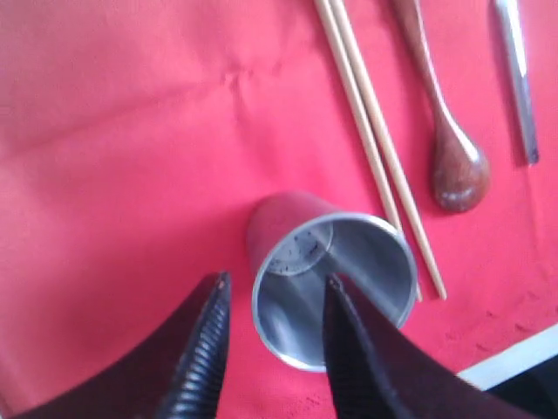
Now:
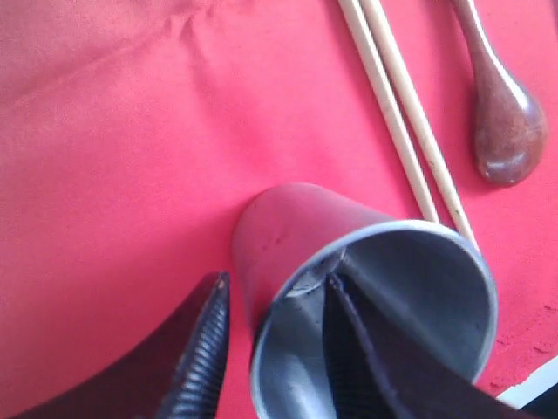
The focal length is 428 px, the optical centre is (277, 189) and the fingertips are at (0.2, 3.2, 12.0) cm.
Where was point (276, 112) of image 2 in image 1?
[289, 141]
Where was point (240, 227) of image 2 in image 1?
[253, 218]
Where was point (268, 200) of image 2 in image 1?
[276, 199]
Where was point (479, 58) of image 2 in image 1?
[439, 118]
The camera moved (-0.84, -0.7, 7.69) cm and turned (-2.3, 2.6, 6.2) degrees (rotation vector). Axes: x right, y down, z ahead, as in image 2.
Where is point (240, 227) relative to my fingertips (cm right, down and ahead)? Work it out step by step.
In image 1: (253, 218)
Lens distortion: small
Without the rotation = (253, 218) rotated by (2.3, -2.6, -6.2) degrees = (236, 204)
Disparity in y = 204 - 227 = -23 px
Pixels from centre = 204 - 189 = 15 px
Depth = (focal length * move down - pixels from centre * move ahead) / disparity = (428 * (-0.7) - 15 * 7.69) / (-23) = (-299.6 - 115.35) / (-23) = -414.95 / (-23) = 18.0 cm
Right of the camera = (x - centre x) * depth / focal length = (240 - 277) * 18.0 / 428 = -1.6 cm
Down from the camera = (y - centre y) * depth / focal length = (227 - 189) * 18.0 / 428 = 1.6 cm
From the fingertips = (right, down, depth) - fingertips = (-1.6, 1.6, 18.0) - (0.2, 3.2, 12.0) = (-1.8, -1.6, 6.0) cm
Between the fingers? no
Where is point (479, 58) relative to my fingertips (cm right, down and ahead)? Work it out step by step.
In image 1: (439, 118)
Lens distortion: small
Without the rotation = (439, 118) rotated by (2.3, -2.6, -6.2) degrees = (409, 86)
Disparity in x = 409 - 479 = -70 px
Pixels from centre = 409 - 277 = 132 px
Depth = (focal length * move right - pixels from centre * move ahead) / disparity = (428 * (-0.84) - 132 * 7.69) / (-70) = (-359.52 - 1015.08) / (-70) = -1374.6 / (-70) = 19.6 cm
Right of the camera = (x - centre x) * depth / focal length = (479 - 277) * 19.6 / 428 = 9.3 cm
Down from the camera = (y - centre y) * depth / focal length = (58 - 189) * 19.6 / 428 = -6.0 cm
From the fingertips = (right, down, depth) - fingertips = (9.3, -6.0, 19.6) - (0.2, 3.2, 12.0) = (9.1, -9.2, 7.6) cm
Between the fingers? no
